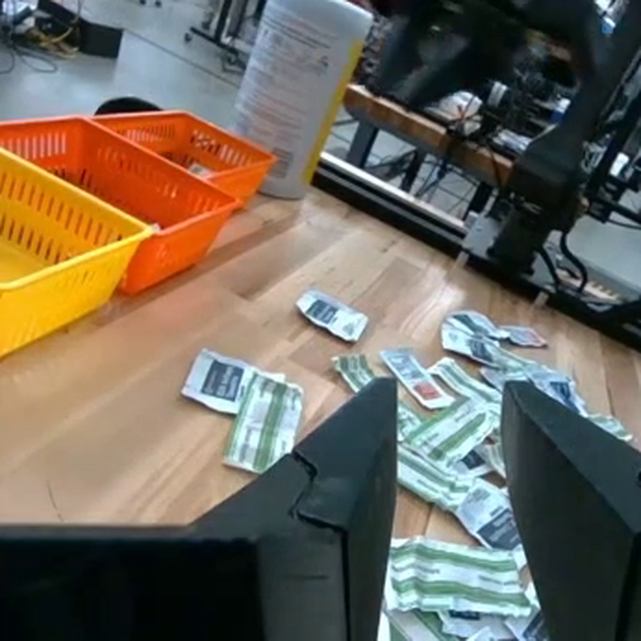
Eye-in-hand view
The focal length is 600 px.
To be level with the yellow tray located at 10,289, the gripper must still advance 0.160 m.
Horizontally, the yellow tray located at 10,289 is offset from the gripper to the left.
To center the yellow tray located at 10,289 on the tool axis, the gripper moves 0.187 m left and 0.026 m down.
